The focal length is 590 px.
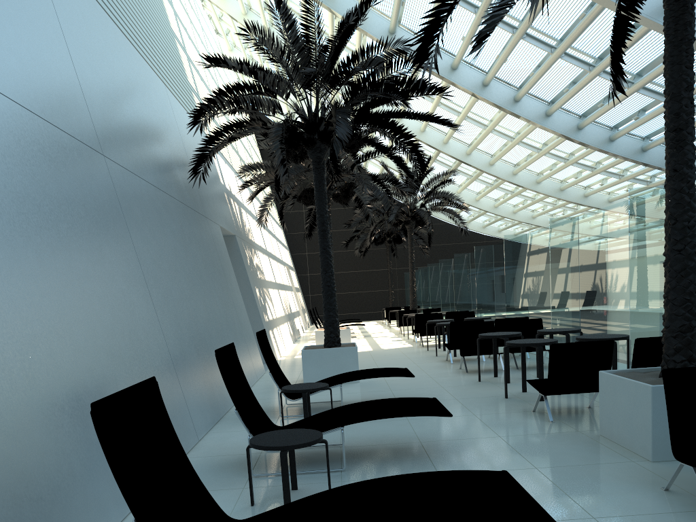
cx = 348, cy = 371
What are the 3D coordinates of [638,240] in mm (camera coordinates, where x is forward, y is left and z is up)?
(7515, -3685, 1653)

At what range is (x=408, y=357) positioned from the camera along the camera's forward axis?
1421 cm

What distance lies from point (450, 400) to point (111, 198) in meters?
4.96

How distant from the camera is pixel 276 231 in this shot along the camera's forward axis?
94.4ft

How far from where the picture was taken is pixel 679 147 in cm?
514

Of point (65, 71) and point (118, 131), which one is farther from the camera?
point (118, 131)

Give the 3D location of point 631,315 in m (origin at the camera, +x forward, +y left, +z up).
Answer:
(7.62, -3.65, 0.72)

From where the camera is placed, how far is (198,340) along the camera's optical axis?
26.5 feet

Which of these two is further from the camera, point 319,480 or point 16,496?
point 319,480

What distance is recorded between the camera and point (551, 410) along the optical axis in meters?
7.22

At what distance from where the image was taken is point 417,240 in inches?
1242

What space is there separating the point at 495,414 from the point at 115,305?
445cm

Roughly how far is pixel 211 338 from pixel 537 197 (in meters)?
20.7

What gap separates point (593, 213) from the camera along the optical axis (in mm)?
9641

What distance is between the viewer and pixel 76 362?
4378mm

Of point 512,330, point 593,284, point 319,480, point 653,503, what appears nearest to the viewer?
point 653,503

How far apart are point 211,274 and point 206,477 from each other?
18.4 ft

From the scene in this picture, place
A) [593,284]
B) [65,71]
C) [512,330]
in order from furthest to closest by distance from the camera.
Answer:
[512,330], [593,284], [65,71]

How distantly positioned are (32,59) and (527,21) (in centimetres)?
1074

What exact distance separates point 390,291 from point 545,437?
26.8 meters

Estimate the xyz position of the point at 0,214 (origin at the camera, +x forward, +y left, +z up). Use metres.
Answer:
(3.92, 2.30, 1.04)

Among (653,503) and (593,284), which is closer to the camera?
(653,503)

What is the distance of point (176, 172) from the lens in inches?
386
